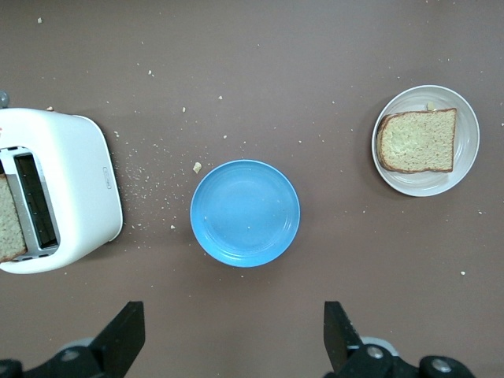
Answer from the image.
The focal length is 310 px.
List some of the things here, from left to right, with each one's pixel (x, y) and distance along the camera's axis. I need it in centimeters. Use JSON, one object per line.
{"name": "bread slice", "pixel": [12, 245], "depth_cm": 39.2}
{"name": "white toaster", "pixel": [58, 168], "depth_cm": 40.0}
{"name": "blue plate", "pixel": [244, 213], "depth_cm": 57.0}
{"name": "bread slice", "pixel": [413, 142], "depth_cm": 54.3}
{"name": "white plate", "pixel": [467, 139], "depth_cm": 55.3}

